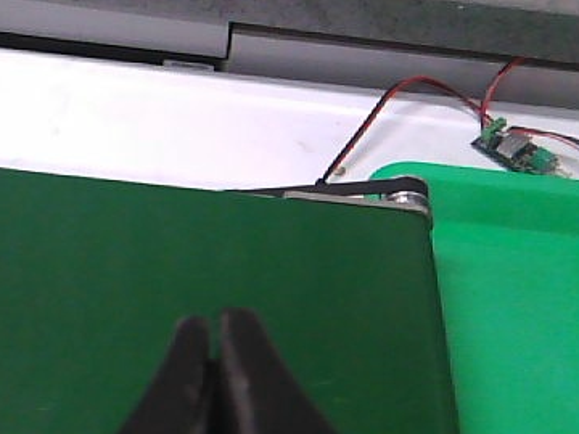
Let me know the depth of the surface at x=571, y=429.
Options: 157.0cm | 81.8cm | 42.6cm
42.6cm
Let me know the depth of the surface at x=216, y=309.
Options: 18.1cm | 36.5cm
36.5cm
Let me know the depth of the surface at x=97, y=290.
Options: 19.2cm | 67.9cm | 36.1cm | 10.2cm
36.1cm
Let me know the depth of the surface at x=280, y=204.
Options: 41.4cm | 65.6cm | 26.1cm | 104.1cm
41.4cm
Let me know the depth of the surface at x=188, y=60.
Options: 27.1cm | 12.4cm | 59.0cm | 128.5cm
59.0cm
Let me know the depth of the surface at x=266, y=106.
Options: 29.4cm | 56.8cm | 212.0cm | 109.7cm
56.8cm
